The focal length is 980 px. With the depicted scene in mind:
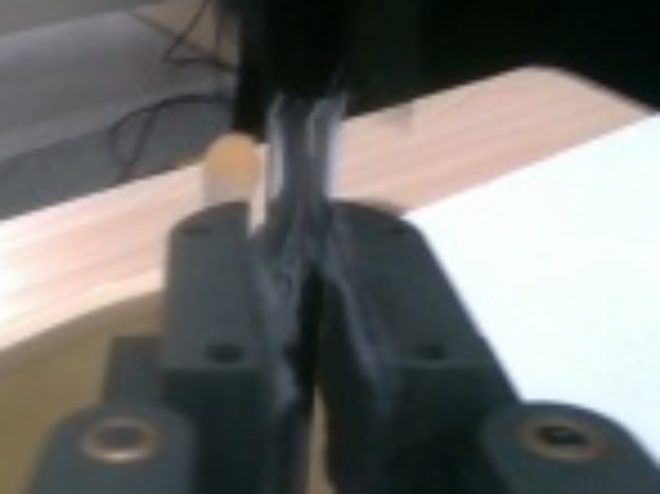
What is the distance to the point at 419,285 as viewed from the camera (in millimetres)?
89

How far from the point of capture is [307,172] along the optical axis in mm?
94

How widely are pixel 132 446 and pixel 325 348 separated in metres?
0.026

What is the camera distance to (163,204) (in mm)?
428

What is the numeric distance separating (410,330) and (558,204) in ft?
1.252

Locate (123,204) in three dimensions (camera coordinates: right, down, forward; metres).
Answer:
(-0.092, -0.019, 0.423)

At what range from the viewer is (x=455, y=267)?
1.287 feet

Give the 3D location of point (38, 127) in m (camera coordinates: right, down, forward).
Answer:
(-0.544, -0.221, 1.755)

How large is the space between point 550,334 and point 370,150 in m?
0.169

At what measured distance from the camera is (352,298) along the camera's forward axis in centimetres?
8.7

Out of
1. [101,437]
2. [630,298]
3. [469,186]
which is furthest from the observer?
[469,186]

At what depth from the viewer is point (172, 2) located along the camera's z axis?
175.9 centimetres

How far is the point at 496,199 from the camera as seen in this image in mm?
446

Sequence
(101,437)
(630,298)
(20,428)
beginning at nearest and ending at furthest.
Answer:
(101,437), (20,428), (630,298)

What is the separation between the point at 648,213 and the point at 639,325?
3.65 inches

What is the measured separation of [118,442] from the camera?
0.225 feet

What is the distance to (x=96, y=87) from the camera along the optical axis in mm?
1876

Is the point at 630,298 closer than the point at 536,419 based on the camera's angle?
No

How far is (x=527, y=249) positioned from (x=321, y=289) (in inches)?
12.98

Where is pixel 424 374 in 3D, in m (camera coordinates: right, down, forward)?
(0.007, 0.010, 0.075)
